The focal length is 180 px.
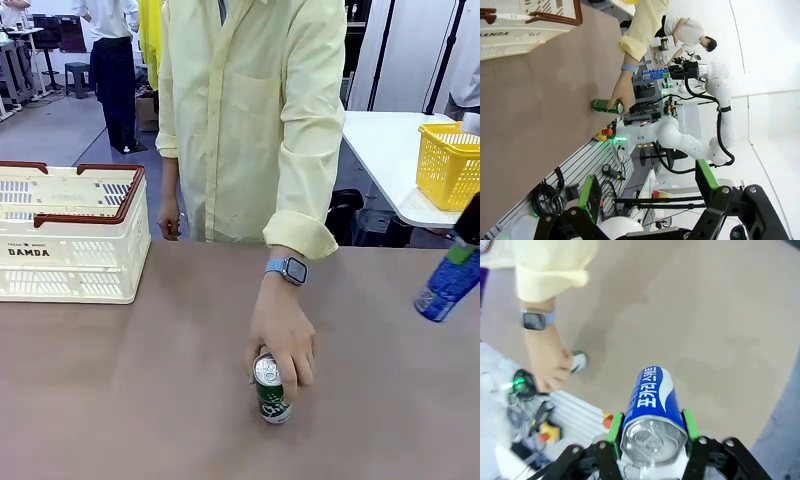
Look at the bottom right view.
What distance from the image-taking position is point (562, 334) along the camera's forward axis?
48.5 cm

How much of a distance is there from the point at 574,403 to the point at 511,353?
1.046 feet

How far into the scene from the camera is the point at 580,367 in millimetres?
463

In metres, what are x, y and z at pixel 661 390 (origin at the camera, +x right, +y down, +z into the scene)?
(0.021, 0.026, 0.172)

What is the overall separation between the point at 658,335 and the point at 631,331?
6.7cm

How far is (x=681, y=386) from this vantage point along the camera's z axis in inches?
16.36

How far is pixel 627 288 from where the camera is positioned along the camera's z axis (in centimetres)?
41.4

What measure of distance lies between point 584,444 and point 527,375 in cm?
38.8

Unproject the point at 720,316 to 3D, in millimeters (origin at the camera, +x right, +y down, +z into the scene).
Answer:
(179, -106, 367)

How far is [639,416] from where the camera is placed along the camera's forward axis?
0.13 meters

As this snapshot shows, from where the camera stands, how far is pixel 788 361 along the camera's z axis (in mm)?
333

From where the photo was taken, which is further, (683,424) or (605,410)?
(605,410)

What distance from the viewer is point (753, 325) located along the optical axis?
0.35 m

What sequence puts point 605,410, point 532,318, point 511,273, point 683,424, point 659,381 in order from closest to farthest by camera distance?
point 683,424 < point 659,381 < point 532,318 < point 605,410 < point 511,273

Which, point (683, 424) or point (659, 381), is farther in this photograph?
point (659, 381)

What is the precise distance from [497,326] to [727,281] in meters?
0.84

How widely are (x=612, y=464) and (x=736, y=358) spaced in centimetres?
36.8

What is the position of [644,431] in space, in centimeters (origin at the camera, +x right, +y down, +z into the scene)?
(0.3, 5.2, 13.1)

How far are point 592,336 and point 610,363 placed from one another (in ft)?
0.29

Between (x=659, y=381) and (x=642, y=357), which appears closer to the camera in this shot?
(x=659, y=381)

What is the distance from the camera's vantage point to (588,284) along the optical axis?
43.9 cm

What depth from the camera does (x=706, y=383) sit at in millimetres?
398

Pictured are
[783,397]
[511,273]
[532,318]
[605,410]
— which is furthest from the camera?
[783,397]
